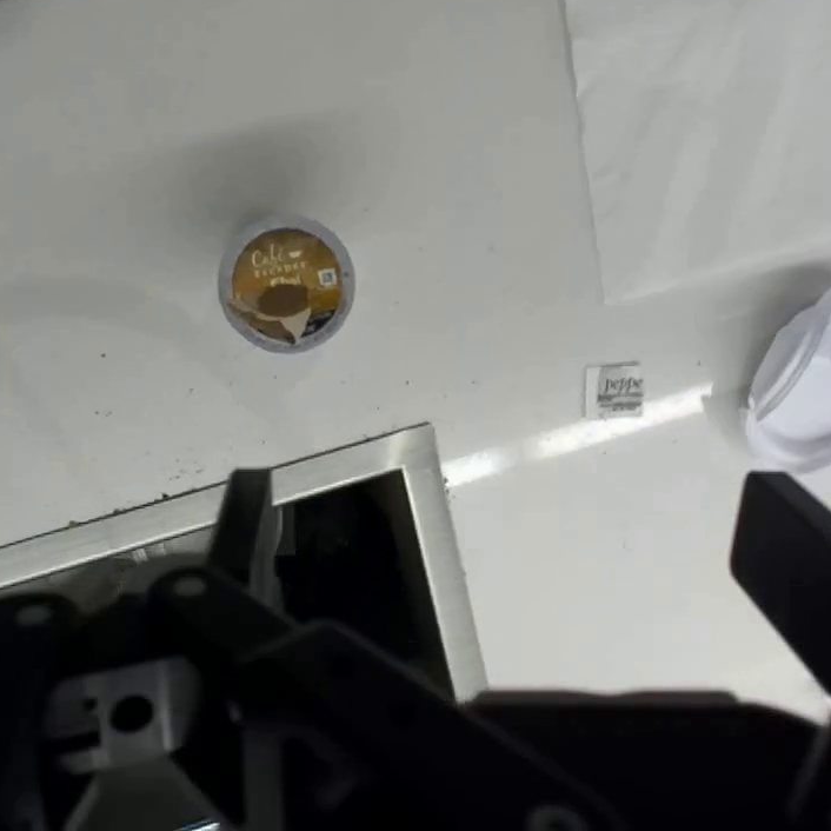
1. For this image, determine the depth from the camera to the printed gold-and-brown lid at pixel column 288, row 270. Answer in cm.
31.3cm
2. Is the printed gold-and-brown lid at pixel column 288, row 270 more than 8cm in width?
Nope
